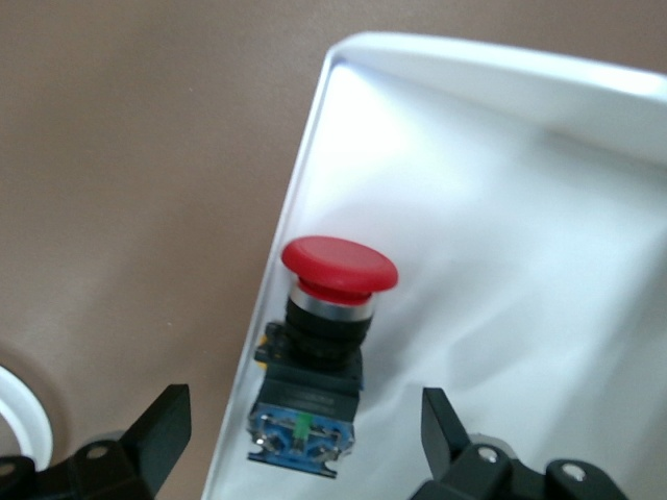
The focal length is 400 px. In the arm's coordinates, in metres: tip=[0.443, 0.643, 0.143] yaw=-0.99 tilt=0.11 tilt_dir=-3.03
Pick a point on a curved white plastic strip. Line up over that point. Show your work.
Curved white plastic strip: pixel (22, 408)
Where the gripper would land: (309, 398)
Error right in the picture ≈ -0.253 m
Error up in the picture ≈ -0.102 m
Picture right, in the arm's axes = (cos(yaw), sin(yaw)) = (cos(-0.99), sin(-0.99)) = (0.549, -0.836)
Picture up, in the arm's axes = (-sin(yaw), cos(yaw)) = (0.836, 0.549)
Move = error right · picture right + error up · picture up = -0.253 · (0.549, -0.836) + (-0.102) · (0.836, 0.549) = (-0.224, 0.156) m
Target = tip + move = (0.443, 0.643) + (-0.224, 0.156) = (0.219, 0.799) m
Length of the move = √((-0.224)² + 0.156²) = 0.273 m
Lined up before the move (within 0.02 m)? 0.273 ≥ 0.02, so no
